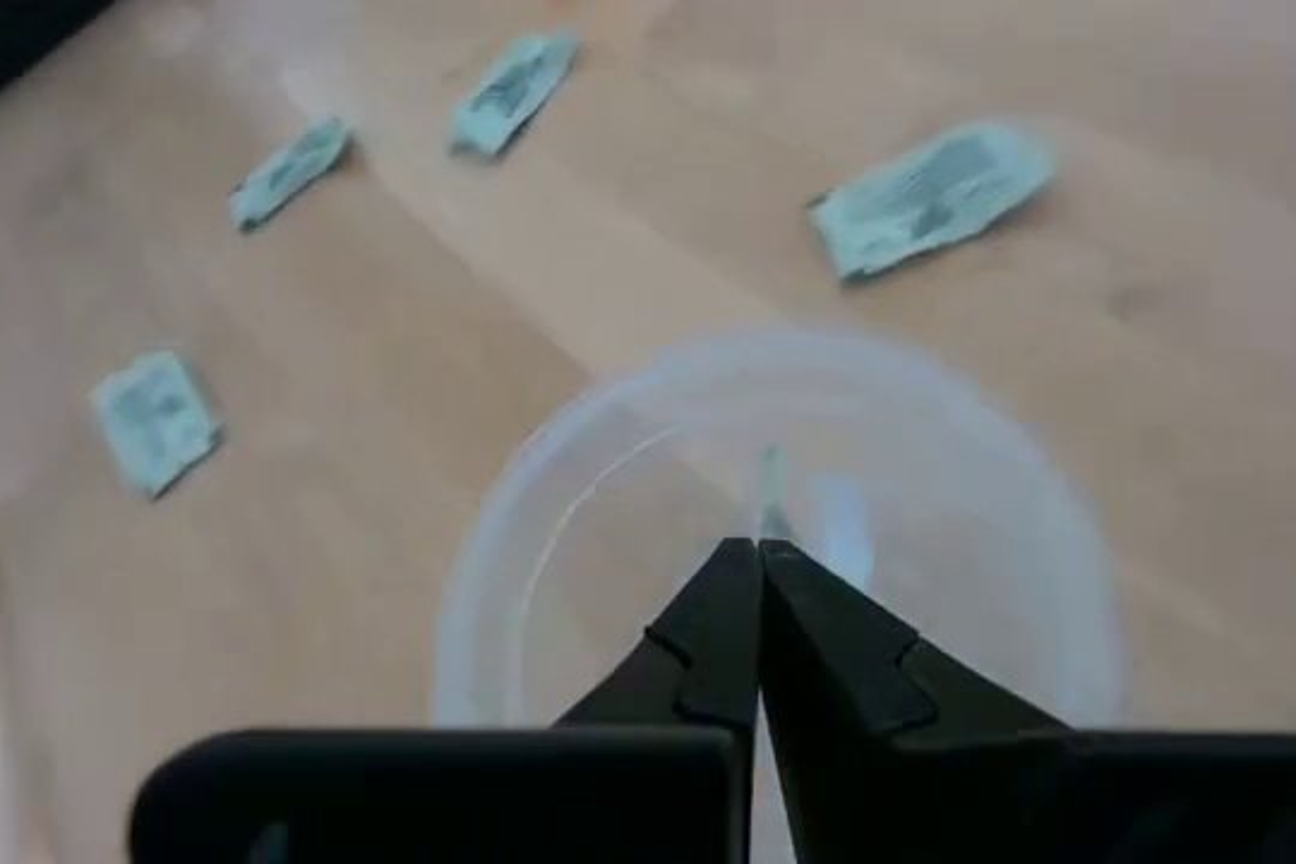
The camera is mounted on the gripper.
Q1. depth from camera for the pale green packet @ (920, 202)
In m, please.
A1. 0.207m

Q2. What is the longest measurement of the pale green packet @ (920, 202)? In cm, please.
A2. 6.1cm

